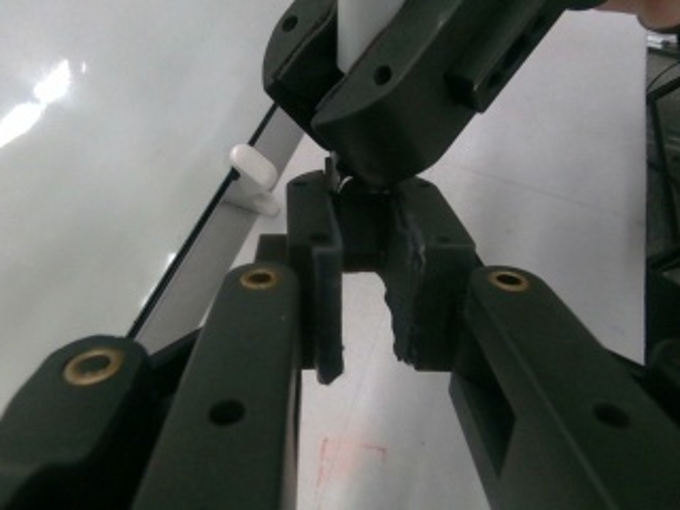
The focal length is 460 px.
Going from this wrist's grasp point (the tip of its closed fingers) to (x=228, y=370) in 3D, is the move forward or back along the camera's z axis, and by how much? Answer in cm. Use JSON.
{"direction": "back", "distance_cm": 4.6}

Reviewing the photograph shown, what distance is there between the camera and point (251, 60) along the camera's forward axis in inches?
8.66

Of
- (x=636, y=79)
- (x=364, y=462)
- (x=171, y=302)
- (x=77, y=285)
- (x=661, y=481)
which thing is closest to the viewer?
(x=661, y=481)

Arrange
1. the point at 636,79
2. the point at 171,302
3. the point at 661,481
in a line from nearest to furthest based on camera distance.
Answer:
the point at 661,481
the point at 171,302
the point at 636,79

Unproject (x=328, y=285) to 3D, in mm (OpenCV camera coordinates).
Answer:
(-2, 6, 88)

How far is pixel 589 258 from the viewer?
22.5 centimetres

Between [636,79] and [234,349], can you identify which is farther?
[636,79]

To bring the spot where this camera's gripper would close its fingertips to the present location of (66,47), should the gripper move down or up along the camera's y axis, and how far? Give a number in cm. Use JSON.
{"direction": "up", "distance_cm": 7.1}

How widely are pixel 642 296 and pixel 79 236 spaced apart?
23.8 centimetres

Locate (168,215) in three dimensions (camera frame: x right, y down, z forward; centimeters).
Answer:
(-6.7, -1.5, 17.8)

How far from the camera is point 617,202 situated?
244 mm

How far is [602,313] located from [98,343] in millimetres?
209

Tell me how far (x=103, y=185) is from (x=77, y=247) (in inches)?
0.97

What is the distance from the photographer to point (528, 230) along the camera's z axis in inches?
9.19

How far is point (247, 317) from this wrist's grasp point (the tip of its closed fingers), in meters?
0.042

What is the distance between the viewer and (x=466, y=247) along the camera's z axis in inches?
3.50

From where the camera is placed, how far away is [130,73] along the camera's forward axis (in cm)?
17.9

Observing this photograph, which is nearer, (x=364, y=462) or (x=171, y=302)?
(x=364, y=462)

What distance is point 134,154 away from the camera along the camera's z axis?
0.174 m

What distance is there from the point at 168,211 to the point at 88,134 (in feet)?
0.127

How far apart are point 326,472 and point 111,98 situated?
16.2cm

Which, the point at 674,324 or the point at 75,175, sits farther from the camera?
the point at 674,324

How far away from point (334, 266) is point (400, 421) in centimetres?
11.5

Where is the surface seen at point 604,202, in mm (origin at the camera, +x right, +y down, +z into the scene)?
(138, -27, 243)

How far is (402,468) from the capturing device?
0.565 ft

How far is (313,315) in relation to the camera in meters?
0.088

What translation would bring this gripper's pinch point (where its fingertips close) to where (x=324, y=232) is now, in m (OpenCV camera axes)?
(-0.005, 0.000, -0.015)
